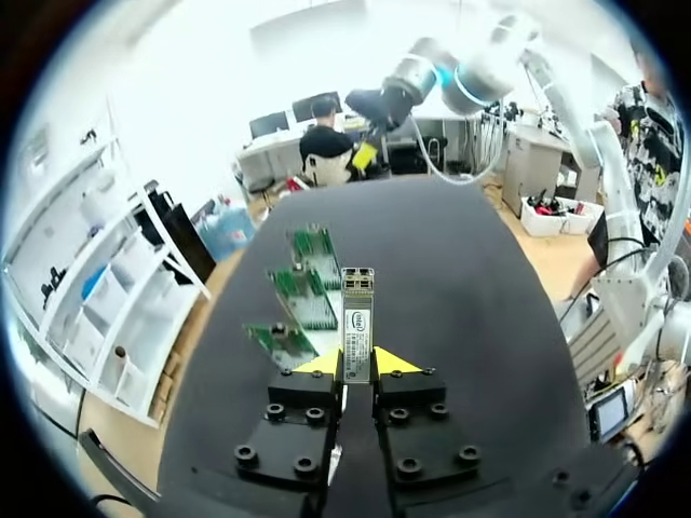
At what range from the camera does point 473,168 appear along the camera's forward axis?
2328 mm

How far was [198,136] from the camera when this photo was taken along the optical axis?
174.4 centimetres

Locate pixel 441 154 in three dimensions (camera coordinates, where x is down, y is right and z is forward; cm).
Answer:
(-107.3, 83.4, 194.1)

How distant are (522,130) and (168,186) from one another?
339.2 centimetres

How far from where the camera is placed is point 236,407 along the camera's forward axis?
26.4 centimetres

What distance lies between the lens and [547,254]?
127.8 cm

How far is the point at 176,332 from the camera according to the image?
1139 mm

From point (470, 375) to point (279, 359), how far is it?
24.7 cm

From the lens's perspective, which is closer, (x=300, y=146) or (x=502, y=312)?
(x=502, y=312)

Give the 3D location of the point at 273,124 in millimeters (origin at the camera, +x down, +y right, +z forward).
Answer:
(-1927, -1140, 2566)

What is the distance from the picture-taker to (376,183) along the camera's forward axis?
73.0cm

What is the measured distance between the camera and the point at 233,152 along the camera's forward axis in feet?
7.768

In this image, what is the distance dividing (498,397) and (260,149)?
2835mm

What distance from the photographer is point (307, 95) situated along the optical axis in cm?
232.3

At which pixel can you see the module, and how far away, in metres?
[356,322], 0.124 metres

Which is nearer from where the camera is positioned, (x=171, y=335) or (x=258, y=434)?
(x=258, y=434)

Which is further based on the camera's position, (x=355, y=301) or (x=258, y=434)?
(x=355, y=301)

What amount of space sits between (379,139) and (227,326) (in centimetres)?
44.0
